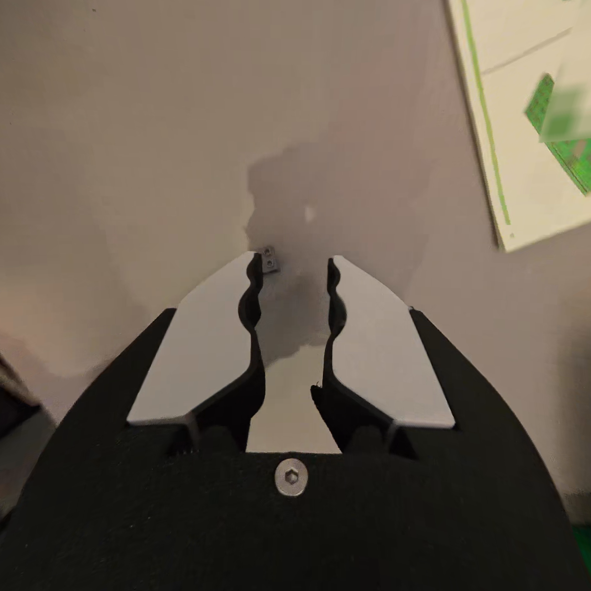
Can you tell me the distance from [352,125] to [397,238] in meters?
0.071

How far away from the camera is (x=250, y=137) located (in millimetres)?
157

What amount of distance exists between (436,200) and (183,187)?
0.152 meters

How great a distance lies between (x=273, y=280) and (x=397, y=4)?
0.157 m

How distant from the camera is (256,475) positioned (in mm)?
51

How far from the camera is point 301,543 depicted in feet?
0.146

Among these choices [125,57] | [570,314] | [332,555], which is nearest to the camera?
[332,555]

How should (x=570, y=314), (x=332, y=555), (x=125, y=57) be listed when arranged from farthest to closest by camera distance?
(x=570, y=314) > (x=125, y=57) > (x=332, y=555)

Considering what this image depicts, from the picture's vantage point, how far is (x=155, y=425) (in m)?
0.063

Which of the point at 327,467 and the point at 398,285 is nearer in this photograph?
the point at 327,467

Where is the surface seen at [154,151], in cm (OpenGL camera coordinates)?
(-8.3, 8.5, -16.4)

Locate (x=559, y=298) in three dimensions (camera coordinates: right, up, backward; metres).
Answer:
(0.171, -0.001, -0.188)

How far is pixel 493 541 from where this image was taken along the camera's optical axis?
4.5cm

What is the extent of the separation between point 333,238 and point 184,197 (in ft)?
0.317

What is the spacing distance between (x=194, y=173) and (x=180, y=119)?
0.094 ft

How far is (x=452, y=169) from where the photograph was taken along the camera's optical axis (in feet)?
0.521

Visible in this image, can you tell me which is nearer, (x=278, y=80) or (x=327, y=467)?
(x=327, y=467)

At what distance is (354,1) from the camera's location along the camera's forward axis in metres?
0.129

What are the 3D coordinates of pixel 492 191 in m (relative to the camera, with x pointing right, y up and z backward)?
(0.112, 0.060, -0.160)

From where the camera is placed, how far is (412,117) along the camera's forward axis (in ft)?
0.488

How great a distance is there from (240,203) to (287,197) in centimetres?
2.9

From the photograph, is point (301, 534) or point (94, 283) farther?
point (94, 283)

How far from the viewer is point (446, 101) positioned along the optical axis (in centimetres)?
14.5
